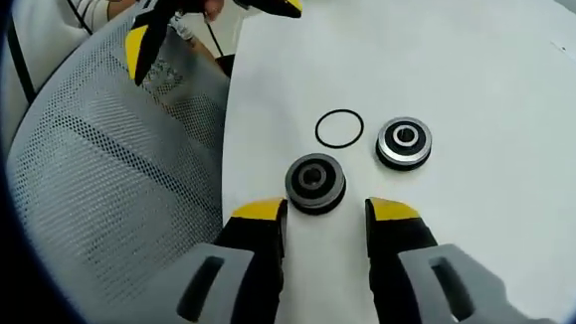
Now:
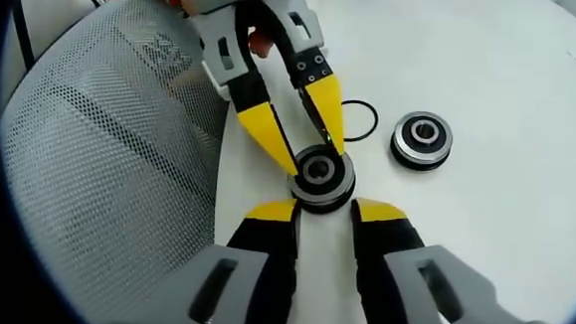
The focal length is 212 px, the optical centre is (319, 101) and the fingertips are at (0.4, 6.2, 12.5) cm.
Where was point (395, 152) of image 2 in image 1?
[380, 156]
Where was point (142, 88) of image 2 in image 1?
[143, 112]
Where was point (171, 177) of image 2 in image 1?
[179, 193]
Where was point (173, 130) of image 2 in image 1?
[175, 148]
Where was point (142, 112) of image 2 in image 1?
[145, 135]
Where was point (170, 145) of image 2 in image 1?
[174, 163]
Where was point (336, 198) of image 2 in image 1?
[329, 200]
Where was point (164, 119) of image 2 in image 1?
[165, 139]
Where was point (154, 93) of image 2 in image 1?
[153, 115]
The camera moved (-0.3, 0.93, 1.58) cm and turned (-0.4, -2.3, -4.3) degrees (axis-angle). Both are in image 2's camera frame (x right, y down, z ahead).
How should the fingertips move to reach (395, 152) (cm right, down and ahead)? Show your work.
Same point in image 1: (380, 156)
Lens distortion: too large to triangulate
Depth by eye ≈ 13.2 cm
Right of the camera ≈ 5.1 cm
Down from the camera ≈ 3.4 cm
From the fingertips = (right, down, depth) − fingertips = (5.1, 3.4, 13.2) − (0.4, 6.2, 12.5) = (4.7, -2.8, 0.7) cm
Is that point where the fingertips would close? no
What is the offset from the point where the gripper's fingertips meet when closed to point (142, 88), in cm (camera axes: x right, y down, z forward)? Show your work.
Same point in image 1: (143, 112)
Lens distortion: too large to triangulate
Depth by eye ≈ 14.7 cm
Right of the camera ≈ -16.6 cm
Down from the camera ≈ -1.2 cm
From the fingertips = (right, down, depth) − fingertips = (-16.6, -1.2, 14.7) − (0.4, 6.2, 12.5) = (-17.0, -7.4, 2.2) cm
Is that point where the fingertips would close? no
